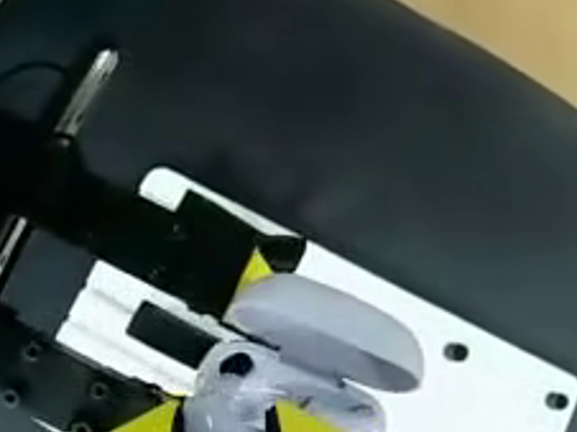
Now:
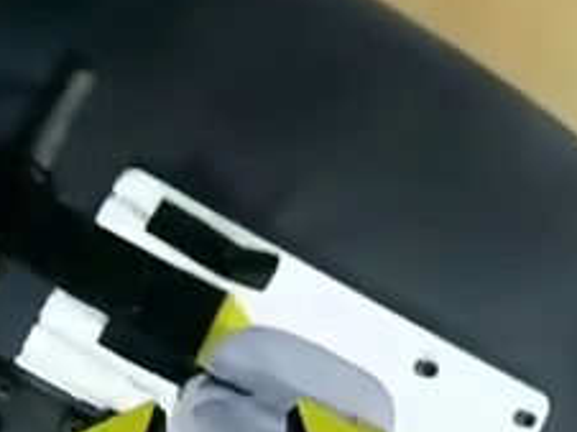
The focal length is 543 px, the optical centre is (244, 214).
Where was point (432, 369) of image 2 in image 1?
[463, 352]
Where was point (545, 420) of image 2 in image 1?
[576, 403]
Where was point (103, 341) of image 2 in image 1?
[131, 331]
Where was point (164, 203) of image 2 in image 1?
[190, 194]
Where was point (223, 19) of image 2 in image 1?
[241, 21]
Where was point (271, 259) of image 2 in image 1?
[298, 245]
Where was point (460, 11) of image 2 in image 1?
[475, 16]
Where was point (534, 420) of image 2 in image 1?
[566, 402]
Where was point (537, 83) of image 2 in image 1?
[554, 84]
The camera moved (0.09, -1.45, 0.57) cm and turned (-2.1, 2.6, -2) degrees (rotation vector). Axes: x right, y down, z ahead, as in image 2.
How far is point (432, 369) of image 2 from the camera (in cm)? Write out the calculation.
Same point in image 1: (463, 352)
Lens distortion: too large to triangulate
Estimated depth ≈ 28.5 cm
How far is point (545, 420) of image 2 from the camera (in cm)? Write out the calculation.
Same point in image 1: (576, 403)
Lens distortion: too large to triangulate
Estimated depth ≈ 29.7 cm
